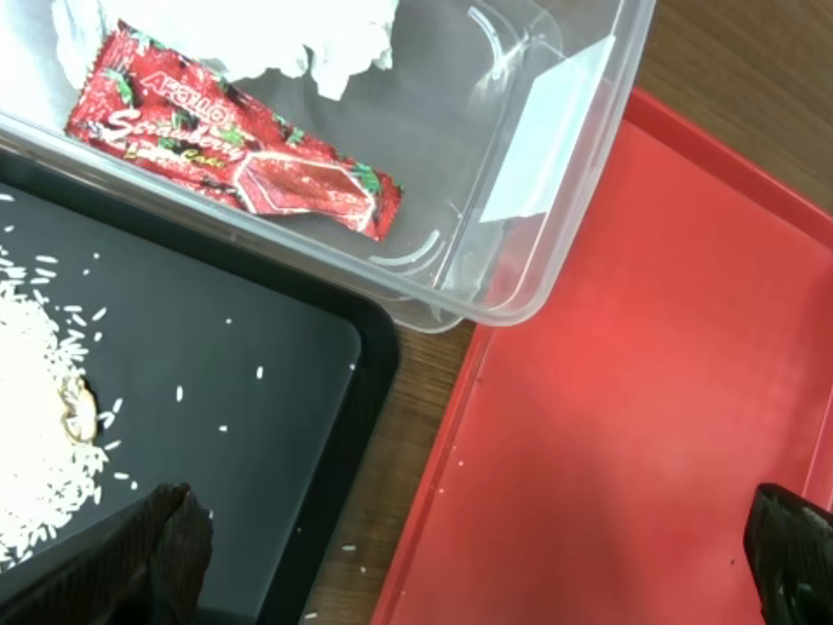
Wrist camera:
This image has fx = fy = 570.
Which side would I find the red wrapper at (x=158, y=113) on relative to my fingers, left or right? Left, I think.
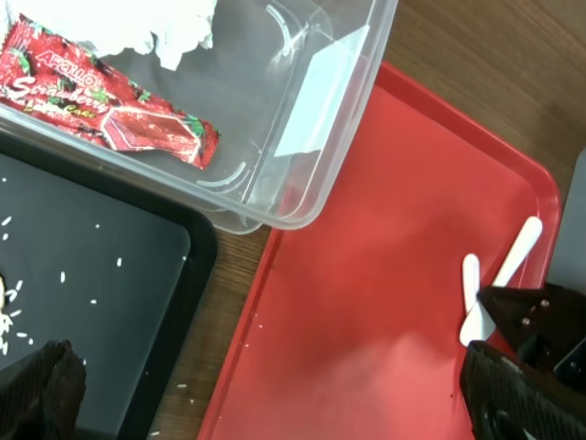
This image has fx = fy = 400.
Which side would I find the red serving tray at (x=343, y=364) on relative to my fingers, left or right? Right, I think.
